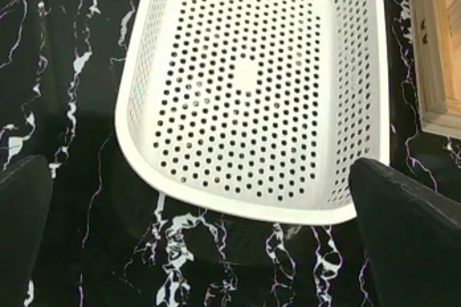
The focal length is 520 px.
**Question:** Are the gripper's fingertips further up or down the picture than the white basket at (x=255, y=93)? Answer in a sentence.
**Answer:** The gripper's fingertips are further down in the picture.

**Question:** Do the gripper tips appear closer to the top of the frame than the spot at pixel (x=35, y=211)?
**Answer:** Yes.

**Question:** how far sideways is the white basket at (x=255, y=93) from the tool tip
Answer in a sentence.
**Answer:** The side-to-side move that centers the gripper on the white basket at (x=255, y=93) is 1.8 in right.

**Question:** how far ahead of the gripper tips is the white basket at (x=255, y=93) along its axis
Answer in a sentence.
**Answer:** The along-axis distance from the fingertips to the white basket at (x=255, y=93) works out to 11.1 in.

